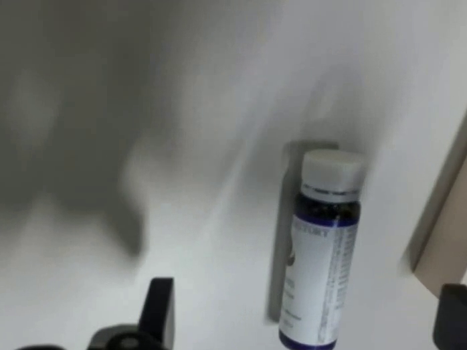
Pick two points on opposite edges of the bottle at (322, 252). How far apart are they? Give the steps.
Real size ~ 2.4 cm
Endpoints: (291, 247), (351, 257)
Size in pixels = sqrt((351 - 291)**2 + (257 - 247)**2) = 61 px
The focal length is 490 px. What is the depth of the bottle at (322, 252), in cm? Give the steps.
Depth = focal length * real size / size in pixels = 490 * 2.4 / 61 = 19.3 cm
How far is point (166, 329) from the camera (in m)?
0.130
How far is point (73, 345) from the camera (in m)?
0.197
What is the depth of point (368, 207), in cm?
20.9
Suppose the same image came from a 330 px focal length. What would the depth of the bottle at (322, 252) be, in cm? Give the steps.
Depth = focal length * real size / size in pixels = 330 * 2.4 / 61 = 13.0 cm
